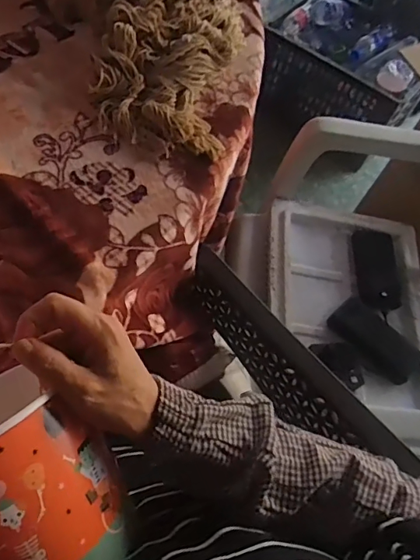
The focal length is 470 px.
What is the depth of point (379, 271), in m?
0.87
